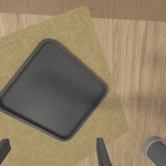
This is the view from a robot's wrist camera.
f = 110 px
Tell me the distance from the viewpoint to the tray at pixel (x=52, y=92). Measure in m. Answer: 0.297 m
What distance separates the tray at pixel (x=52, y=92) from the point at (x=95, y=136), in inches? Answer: 8.2 in
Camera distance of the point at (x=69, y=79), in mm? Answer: 302 mm
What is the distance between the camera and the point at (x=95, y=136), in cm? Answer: 37.3 cm
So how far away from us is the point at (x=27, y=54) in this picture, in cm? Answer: 26.4 cm
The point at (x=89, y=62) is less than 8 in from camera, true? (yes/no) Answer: no
